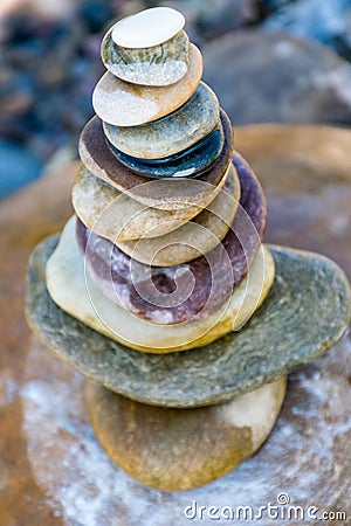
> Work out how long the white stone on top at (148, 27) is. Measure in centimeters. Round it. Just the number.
3
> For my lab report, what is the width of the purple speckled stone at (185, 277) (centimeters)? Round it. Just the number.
8
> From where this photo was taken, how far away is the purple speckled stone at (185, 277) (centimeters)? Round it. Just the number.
54
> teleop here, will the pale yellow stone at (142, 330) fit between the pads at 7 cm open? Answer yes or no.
No
